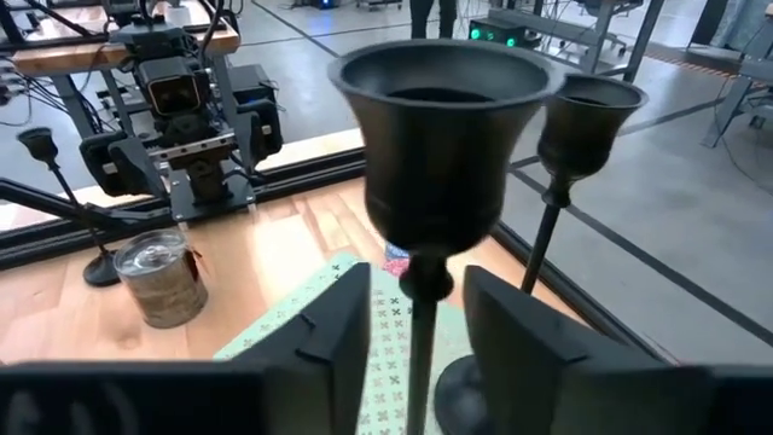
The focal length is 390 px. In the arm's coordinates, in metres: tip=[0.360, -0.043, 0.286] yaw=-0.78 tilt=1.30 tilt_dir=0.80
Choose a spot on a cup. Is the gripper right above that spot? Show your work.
Cup: at (440, 133)
Spot straight below the gripper: below the image
Error right in the image ≈ 0.002 m
Error up in the image ≈ -0.012 m, after correcting for the viewing angle (in raw pixels, the point is above the landing spot)
Image right, in the arm's axes = (cos(yaw), sin(yaw)) = (cos(-0.78), sin(-0.78)) = (0.711, -0.703)
Image up, in the arm's axes = (-sin(yaw), cos(yaw)) = (0.703, 0.711)
Move = error right × image right + error up × image up = 0.002 × (0.711, -0.703) + (-0.012) × (0.703, 0.711) = (-0.007, -0.010) m
Goal = tip + move = (0.360, -0.043) + (-0.007, -0.010) = (0.353, -0.053) m
Length of the move = √((-0.007)² + (-0.010)²) = 0.012 m
Lined up (within 0.02 m)? 0.012 < 0.02, so yes
